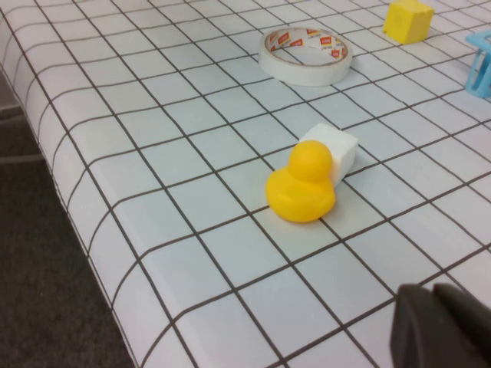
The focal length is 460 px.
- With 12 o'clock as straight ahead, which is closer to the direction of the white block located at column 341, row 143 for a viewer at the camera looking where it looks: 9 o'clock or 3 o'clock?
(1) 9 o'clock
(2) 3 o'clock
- 2
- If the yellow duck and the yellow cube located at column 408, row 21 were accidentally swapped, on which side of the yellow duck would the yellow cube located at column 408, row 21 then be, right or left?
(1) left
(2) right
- 1
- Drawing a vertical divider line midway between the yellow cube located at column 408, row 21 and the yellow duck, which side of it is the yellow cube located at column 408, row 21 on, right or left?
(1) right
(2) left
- 1
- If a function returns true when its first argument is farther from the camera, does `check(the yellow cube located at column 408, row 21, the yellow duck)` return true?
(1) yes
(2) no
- 1
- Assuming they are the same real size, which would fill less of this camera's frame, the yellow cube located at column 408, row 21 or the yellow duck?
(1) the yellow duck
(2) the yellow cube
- 2
